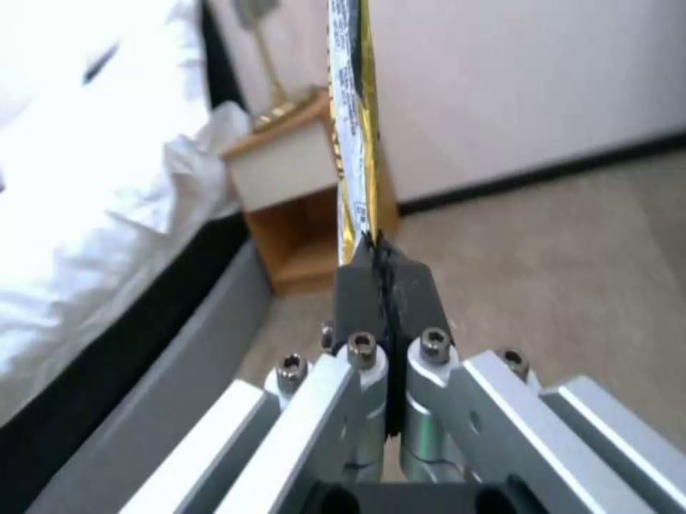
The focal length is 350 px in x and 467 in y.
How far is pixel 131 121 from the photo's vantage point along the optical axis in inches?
44.37

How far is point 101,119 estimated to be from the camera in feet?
3.68

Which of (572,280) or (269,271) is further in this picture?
(269,271)

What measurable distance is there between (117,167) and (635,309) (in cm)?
115.5

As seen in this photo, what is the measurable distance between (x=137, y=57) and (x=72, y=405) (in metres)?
0.89

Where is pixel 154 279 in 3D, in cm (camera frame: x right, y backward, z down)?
(-50.5, -92.9, 4.0)

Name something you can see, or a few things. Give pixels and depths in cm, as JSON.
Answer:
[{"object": "bedding", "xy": [93, 178], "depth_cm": 83.3}]

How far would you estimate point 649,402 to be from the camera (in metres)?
0.56

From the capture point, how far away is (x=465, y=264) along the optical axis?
998 millimetres

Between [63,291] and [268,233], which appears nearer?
[63,291]

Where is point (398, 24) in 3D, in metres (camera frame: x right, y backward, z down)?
(0.167, -1.085, -0.549)

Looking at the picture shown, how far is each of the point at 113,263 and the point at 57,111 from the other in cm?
60.8

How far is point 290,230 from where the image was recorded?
4.444ft

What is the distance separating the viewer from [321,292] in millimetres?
1211

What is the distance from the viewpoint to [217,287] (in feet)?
3.59

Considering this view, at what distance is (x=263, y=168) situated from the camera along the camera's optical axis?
3.505 ft

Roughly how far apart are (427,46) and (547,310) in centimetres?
68.3

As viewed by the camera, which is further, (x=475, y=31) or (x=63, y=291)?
(x=475, y=31)
